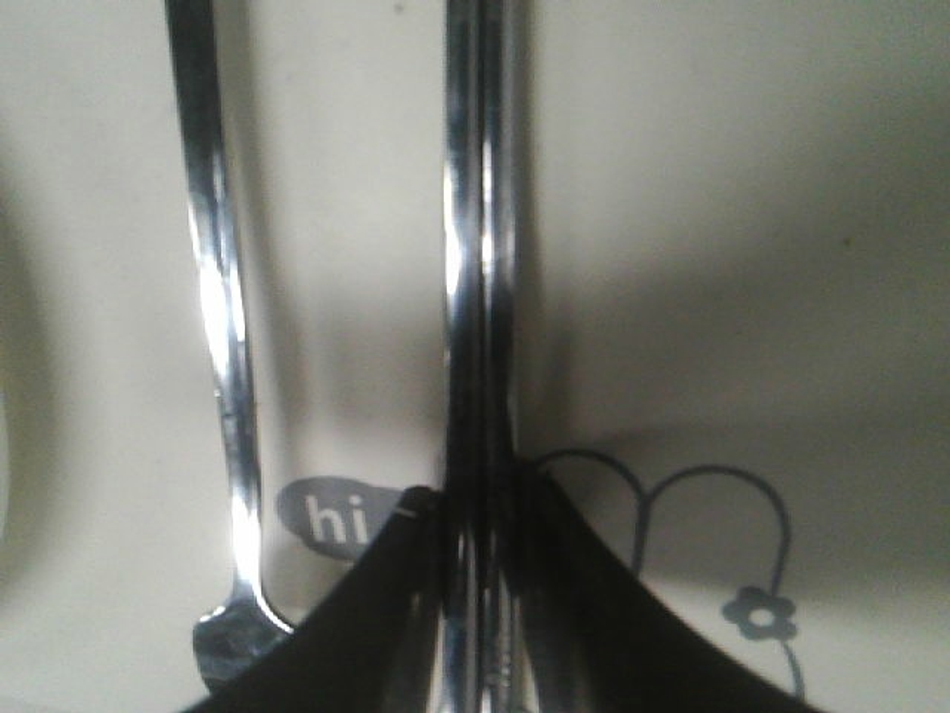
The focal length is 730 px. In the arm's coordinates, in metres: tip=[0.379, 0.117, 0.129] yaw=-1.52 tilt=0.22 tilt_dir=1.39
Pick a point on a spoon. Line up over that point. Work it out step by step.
Spoon: pixel (242, 630)
Going straight down, the gripper lands at: (493, 526)
Error right in the picture ≈ -0.046 m
Error up in the picture ≈ -0.025 m
Picture right, in the arm's axes = (cos(yaw), sin(yaw)) = (cos(-1.52), sin(-1.52)) = (0.051, -0.999)
Picture up, in the arm's axes = (-sin(yaw), cos(yaw)) = (0.999, 0.051)
Move = error right × picture right + error up × picture up = -0.046 × (0.051, -0.999) + (-0.025) × (0.999, 0.051) = (-0.027, 0.045) m
Target = tip + move = (0.379, 0.117) + (-0.027, 0.045) = (0.352, 0.162) m
Length of the move = √((-0.027)² + 0.045²) = 0.052 m
Lined up before moving (within 0.02 m)? 0.052 ≥ 0.02, so no
